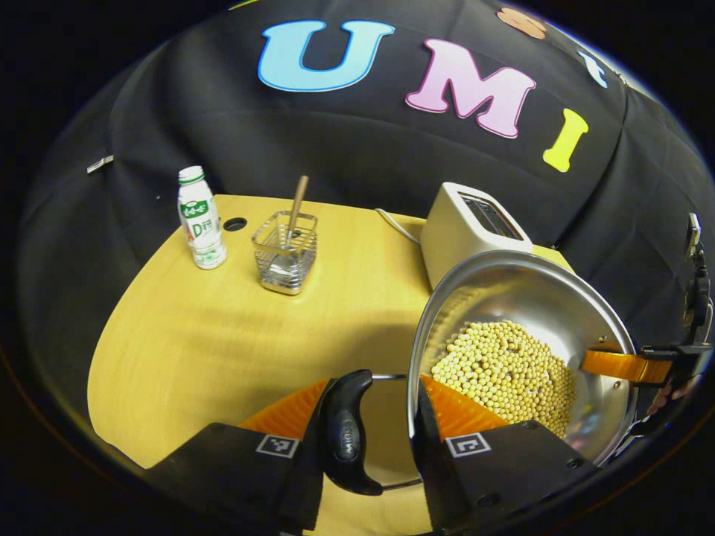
### Along the camera's optical axis, how much farther is the spot at x=373, y=121 than the spot at x=281, y=421 (centimetres)? Return JSON.
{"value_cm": 43.6}

### checking depth order, the spot at x=401, y=337 or the spot at x=388, y=256 nearer the camera? Return JSON.
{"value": "spot at x=401, y=337"}

### what is distance of the spot at x=291, y=305 to the camera
(Unit: centimetres) Return JSON.
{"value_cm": 34.7}

